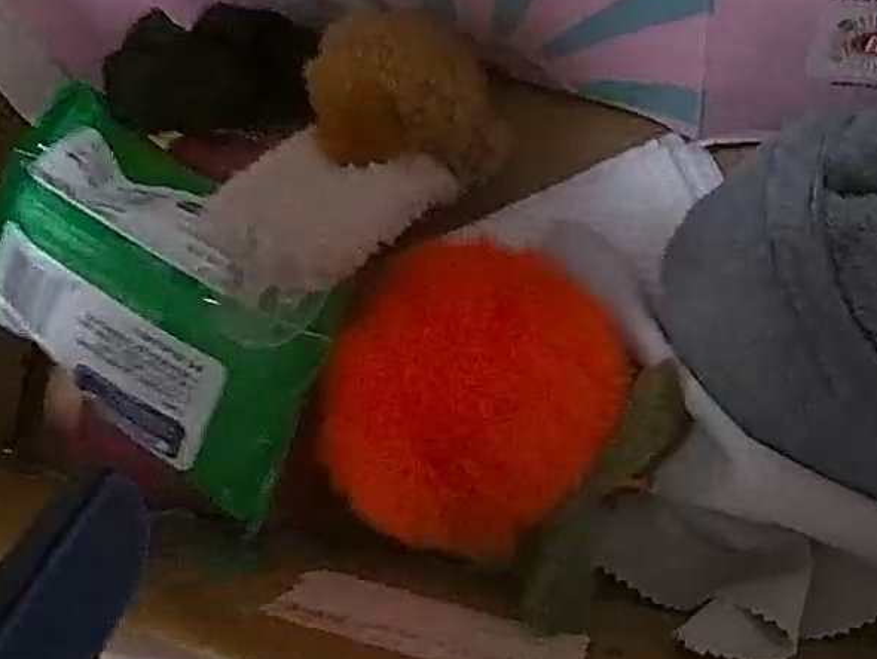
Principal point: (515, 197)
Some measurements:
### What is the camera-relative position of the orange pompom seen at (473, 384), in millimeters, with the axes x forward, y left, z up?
[170, 8, -33]

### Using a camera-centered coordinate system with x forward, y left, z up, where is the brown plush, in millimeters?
[206, 26, 28]

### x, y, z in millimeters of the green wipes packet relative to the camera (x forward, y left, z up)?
[189, 94, -13]

